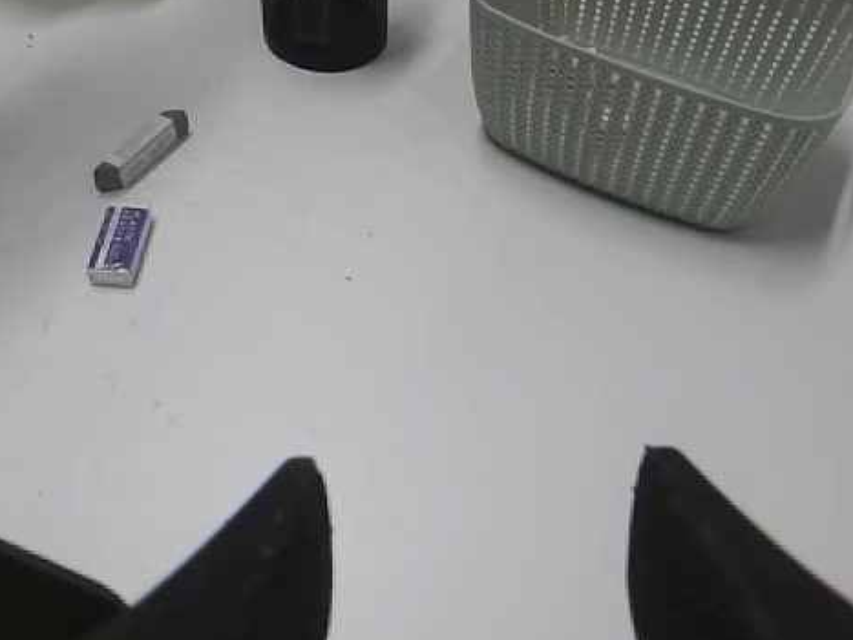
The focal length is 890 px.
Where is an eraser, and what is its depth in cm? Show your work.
Pixel: (119, 244)
Edge pixels: (96, 239), (144, 254)
Span in the image = √((144 − 96)² + (254 − 239)²) = 50 px
True span ≈ 2.4 cm
Distance = focal length × true span / span in the image = 890 × 2.4 / 50 = 42.7 cm
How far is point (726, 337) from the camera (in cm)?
45.2
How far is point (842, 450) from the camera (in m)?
0.415
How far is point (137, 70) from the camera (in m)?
0.534
